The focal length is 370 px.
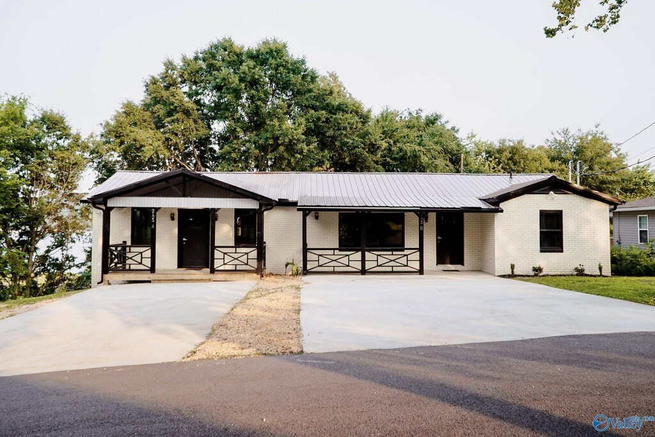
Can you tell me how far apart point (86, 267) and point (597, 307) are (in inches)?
912

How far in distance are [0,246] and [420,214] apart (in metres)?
19.4

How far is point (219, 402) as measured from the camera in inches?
142

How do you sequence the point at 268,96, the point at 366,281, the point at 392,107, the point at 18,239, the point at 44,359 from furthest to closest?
the point at 392,107 > the point at 268,96 > the point at 18,239 > the point at 366,281 > the point at 44,359

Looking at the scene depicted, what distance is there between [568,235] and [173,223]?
14.2 meters

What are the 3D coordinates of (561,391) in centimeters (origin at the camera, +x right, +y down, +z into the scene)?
(237, 174, 378)

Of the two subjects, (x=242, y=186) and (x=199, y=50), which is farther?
(x=199, y=50)

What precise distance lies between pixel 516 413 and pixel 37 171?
75.6 ft

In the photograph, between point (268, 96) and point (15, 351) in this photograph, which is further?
point (268, 96)

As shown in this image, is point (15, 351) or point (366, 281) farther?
point (366, 281)

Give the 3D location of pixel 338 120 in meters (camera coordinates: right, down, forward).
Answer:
(0.71, -6.55, 25.05)

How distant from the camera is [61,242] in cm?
2003

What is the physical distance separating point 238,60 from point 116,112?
893 centimetres

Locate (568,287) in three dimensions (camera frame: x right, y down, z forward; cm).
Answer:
(684, 196, 1060)

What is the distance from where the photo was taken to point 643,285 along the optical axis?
1084 cm

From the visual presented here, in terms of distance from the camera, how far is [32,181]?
19297mm

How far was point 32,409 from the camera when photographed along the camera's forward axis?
139 inches

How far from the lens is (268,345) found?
545 cm

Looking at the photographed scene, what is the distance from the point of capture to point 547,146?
128 ft

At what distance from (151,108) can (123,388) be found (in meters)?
25.8

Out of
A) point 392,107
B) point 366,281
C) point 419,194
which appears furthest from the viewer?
point 392,107

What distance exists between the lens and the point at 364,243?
43.5ft

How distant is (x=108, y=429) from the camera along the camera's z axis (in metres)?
3.11
